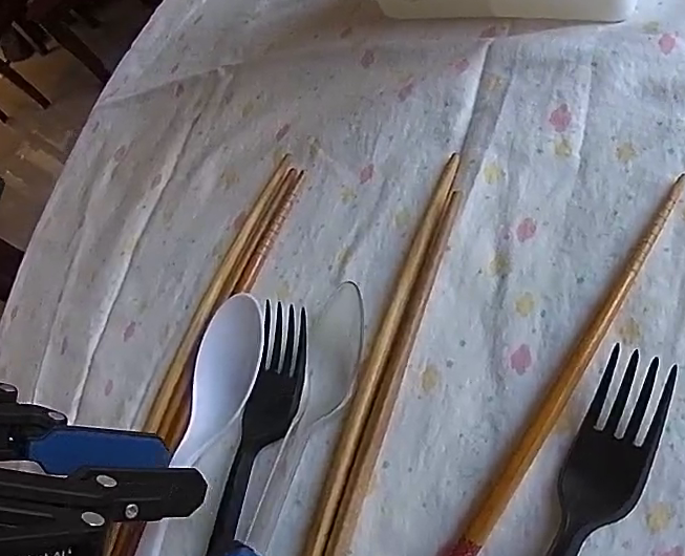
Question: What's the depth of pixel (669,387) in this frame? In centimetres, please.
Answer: 16.9 cm.

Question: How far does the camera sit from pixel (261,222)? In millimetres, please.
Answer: 299 mm.

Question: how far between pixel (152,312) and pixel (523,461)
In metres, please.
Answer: 0.203 m.

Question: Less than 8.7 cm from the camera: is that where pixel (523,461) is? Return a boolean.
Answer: False

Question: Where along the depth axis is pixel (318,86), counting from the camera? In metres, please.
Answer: 0.328 m.

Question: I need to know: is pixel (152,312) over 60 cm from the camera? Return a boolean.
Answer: False

